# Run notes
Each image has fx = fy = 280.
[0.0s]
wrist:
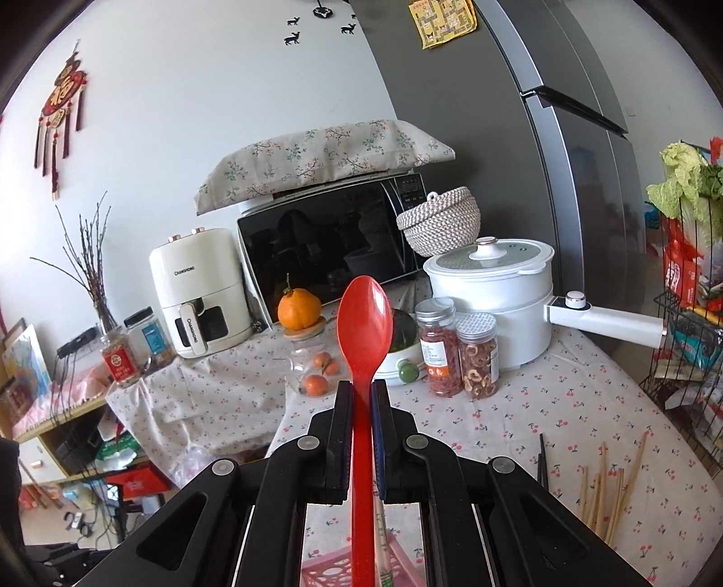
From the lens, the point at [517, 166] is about 0.518 m away.
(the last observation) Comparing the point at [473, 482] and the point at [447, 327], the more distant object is the point at [447, 327].
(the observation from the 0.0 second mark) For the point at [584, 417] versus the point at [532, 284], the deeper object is the point at [532, 284].
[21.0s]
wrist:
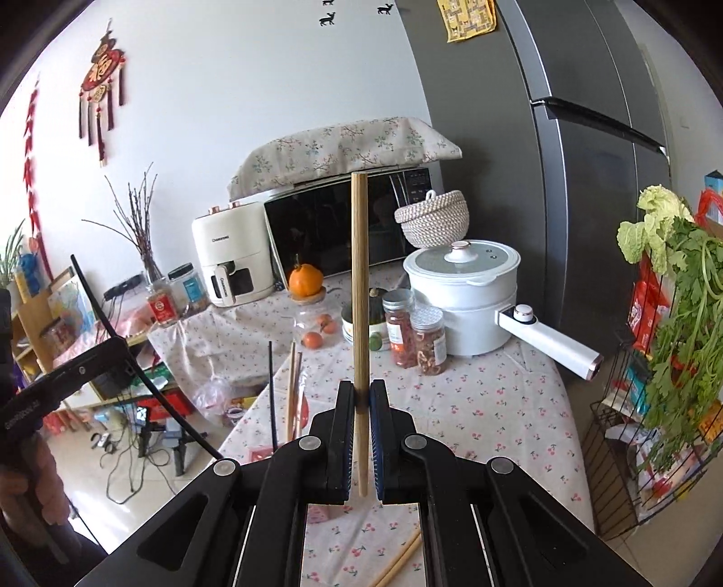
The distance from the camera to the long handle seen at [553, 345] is 0.350 m.
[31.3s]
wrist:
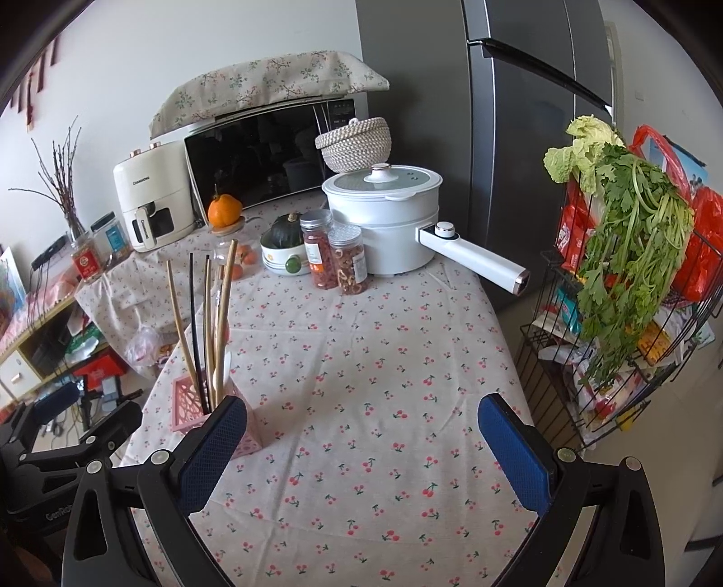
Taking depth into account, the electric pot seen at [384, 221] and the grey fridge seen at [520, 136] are 0.424 m apart.
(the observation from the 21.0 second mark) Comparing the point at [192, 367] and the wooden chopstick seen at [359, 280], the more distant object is the point at [192, 367].
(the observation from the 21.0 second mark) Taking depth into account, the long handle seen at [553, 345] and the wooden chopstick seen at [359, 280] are 0.381 m apart.
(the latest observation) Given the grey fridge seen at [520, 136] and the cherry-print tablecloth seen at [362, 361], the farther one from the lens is the grey fridge.
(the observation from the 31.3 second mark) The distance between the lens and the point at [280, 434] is 0.323 m.
